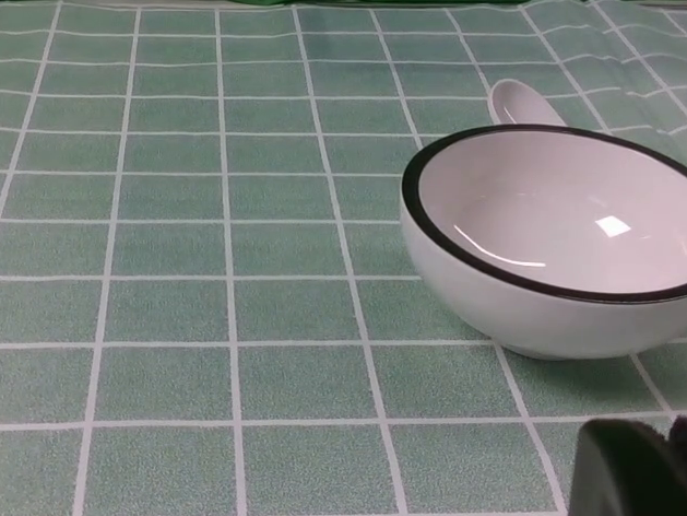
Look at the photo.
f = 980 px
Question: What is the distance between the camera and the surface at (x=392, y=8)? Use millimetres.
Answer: 618 millimetres or so.

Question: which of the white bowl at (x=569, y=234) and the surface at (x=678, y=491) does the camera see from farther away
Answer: The farther one is the white bowl at (x=569, y=234).

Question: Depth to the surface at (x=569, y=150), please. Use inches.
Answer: Its depth is about 15.2 inches.

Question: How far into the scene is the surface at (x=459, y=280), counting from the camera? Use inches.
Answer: Roughly 12.5 inches from the viewpoint.

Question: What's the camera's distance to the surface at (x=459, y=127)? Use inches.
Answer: I'd say 19.6 inches.

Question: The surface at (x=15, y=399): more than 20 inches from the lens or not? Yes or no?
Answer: No.

